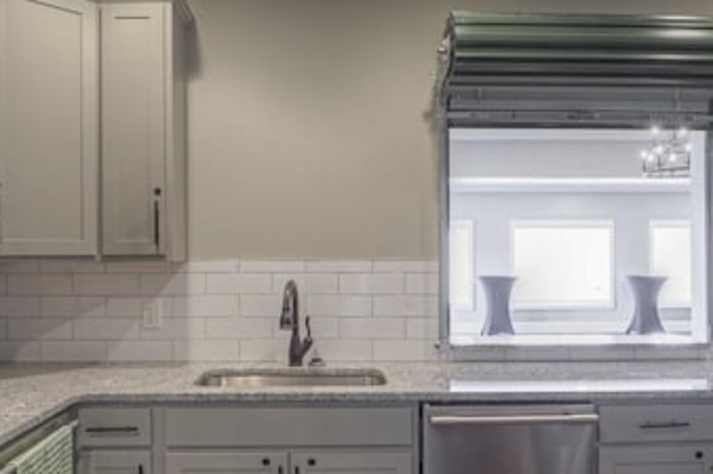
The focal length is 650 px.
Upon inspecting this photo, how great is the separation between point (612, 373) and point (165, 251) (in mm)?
1877

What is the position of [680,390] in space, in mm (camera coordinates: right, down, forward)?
(1149, 553, 2328)

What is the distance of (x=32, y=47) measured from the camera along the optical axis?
2.38 m

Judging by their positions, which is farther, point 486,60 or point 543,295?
point 543,295

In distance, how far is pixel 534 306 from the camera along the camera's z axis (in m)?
3.28

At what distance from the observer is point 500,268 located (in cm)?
325

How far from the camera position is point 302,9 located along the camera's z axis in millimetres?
2951

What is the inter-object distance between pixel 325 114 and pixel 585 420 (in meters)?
1.66

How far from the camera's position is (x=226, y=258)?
289cm

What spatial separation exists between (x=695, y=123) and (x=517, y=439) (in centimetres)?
176

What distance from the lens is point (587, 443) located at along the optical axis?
2.26 m

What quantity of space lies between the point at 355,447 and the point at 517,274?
1434 mm

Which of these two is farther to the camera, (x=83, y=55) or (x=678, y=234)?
(x=678, y=234)

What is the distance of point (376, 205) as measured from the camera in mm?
2943

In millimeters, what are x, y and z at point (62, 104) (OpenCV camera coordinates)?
(-1125, -503, 2439)

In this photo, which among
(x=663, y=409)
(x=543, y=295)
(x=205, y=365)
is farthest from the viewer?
(x=543, y=295)

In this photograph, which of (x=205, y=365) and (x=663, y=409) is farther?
(x=205, y=365)

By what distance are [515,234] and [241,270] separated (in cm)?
141

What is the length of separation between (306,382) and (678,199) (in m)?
2.12

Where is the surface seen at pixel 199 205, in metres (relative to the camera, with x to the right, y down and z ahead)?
(-0.71, -0.14, 2.88)

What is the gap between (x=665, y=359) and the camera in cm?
300

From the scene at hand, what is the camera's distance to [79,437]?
218 cm

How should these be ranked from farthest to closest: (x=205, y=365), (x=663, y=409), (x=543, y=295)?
(x=543, y=295) → (x=205, y=365) → (x=663, y=409)
